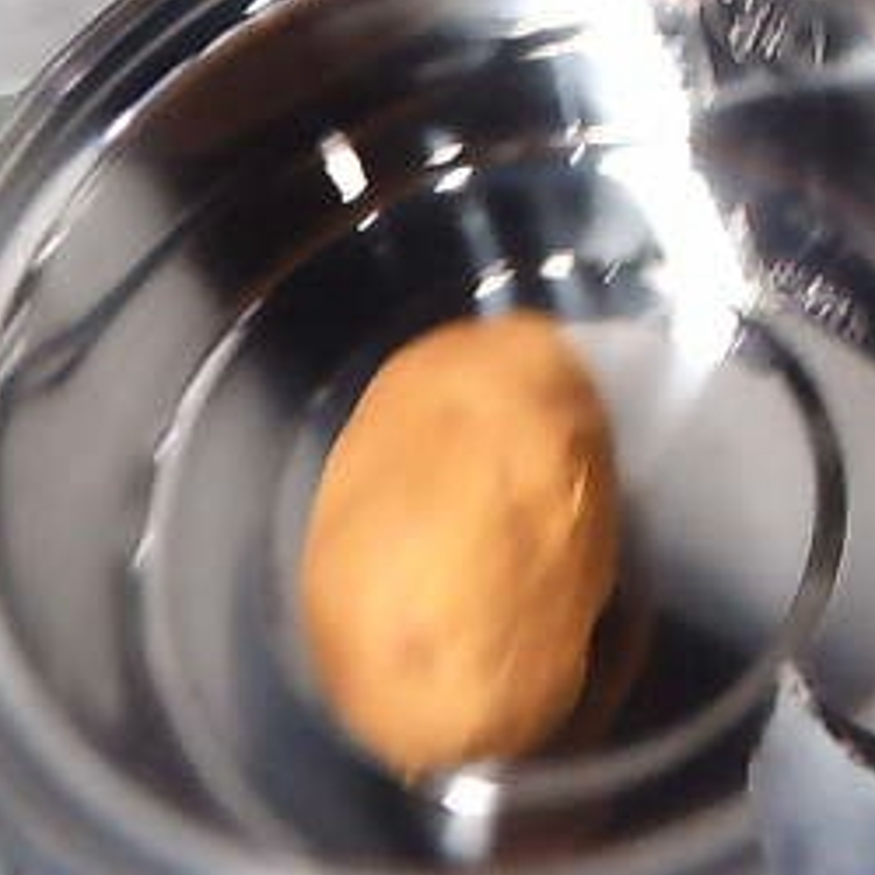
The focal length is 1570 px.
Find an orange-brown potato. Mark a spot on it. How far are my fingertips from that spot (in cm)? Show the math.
Where the fingertips would meet: pixel (208, 726), depth ~ 13.4 cm
Orange-brown potato: pixel (456, 568), depth ~ 29.8 cm
Ahead = object depth - fingertip depth = 29.8 - 13.4 = 16.4 cm
Right of the fingertips ~ 4.7 cm
Down from the fingertips ~ 0.2 cm
Total distance = sqrt(ahead**2 + right**2 + down**2) = sqrt(16.4**2 + 4.7**2 + 0.2**2) = 17.1 cm
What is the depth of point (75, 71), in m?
0.355
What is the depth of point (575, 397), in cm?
30.9
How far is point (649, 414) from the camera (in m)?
0.368
